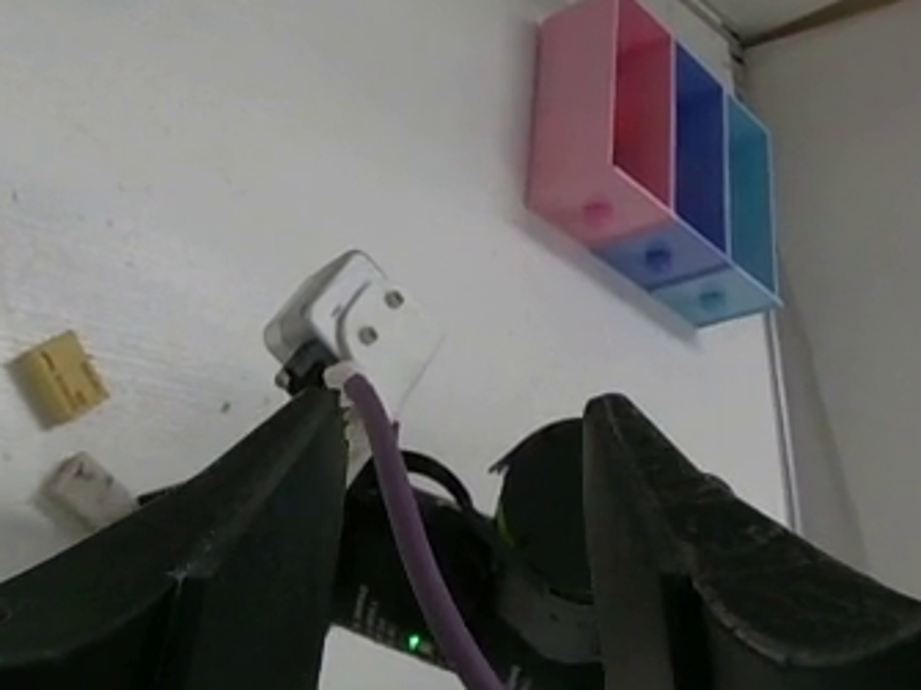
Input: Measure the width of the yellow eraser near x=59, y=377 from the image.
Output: It measures about 28 mm.
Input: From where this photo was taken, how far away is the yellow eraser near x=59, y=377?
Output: It's 427 mm away.
